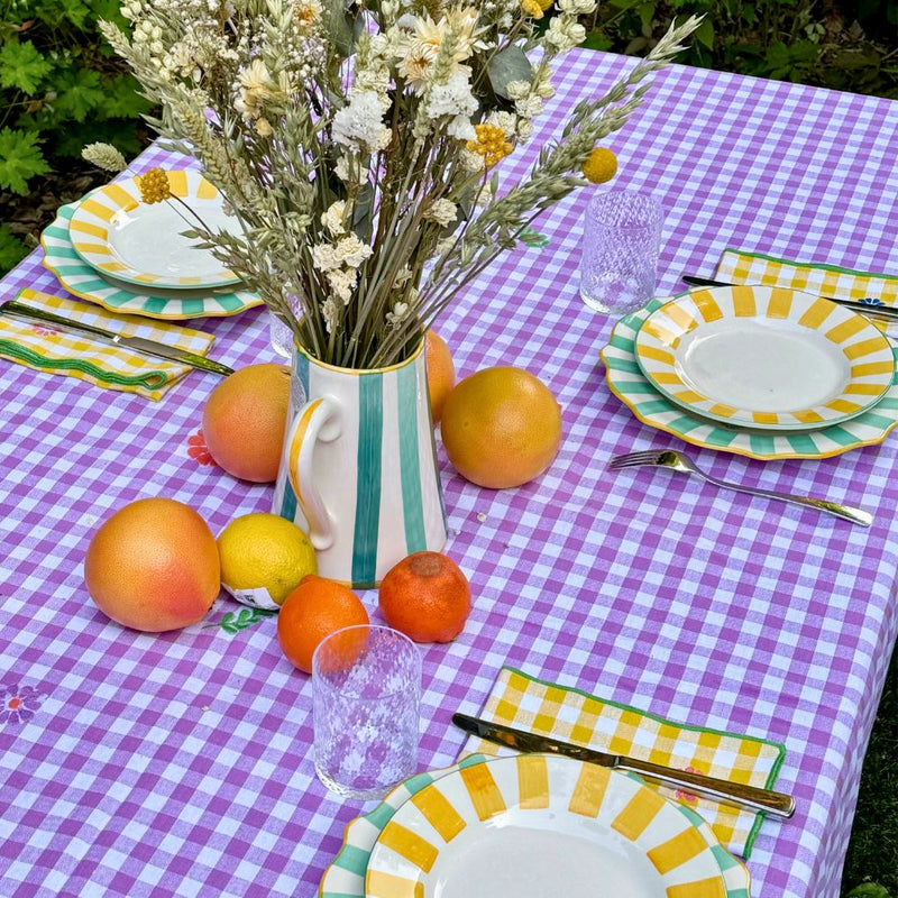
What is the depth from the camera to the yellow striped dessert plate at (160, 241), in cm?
173.2
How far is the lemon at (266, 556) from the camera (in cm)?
124.7
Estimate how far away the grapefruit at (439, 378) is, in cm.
145.3
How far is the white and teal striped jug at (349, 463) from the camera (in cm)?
122.9
